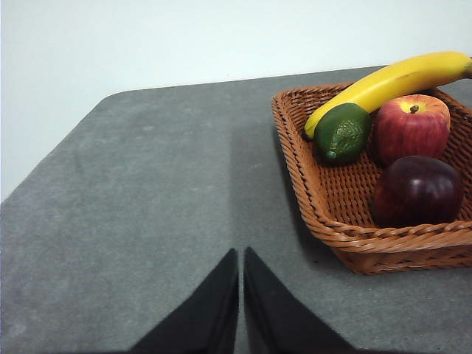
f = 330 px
the depth at the brown wicker basket in millimeters? Format: JSON
=> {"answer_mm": 328}
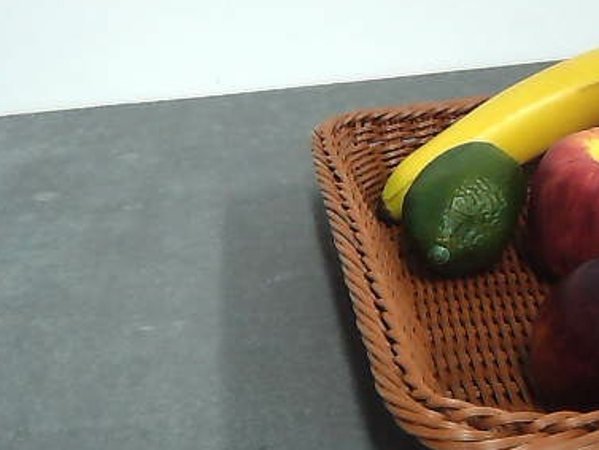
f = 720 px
the depth at the brown wicker basket in millimeters? Format: JSON
=> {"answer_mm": 328}
